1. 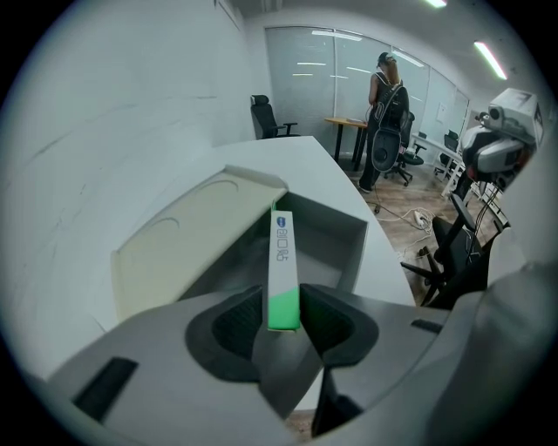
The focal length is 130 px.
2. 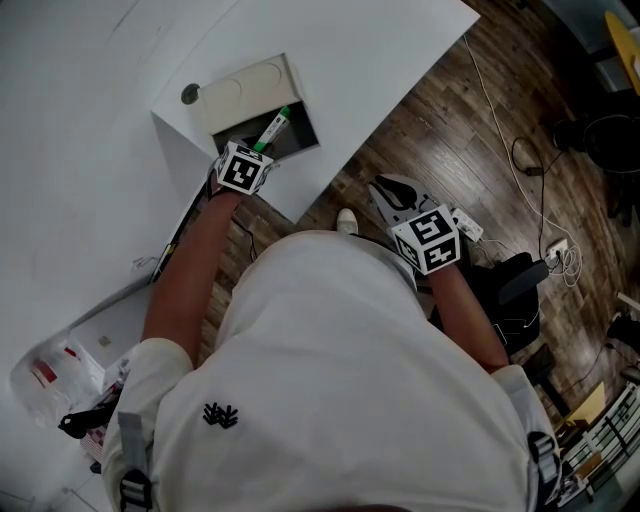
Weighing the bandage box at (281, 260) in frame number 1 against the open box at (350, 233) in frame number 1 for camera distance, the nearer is the bandage box.
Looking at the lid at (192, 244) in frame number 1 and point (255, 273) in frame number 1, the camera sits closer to the lid at (192, 244) in frame number 1.
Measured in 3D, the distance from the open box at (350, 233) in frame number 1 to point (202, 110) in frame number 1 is 82 cm.
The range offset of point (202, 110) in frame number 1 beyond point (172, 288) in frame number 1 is 40 cm.
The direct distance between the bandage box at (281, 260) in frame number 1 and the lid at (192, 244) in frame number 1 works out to 8 cm.
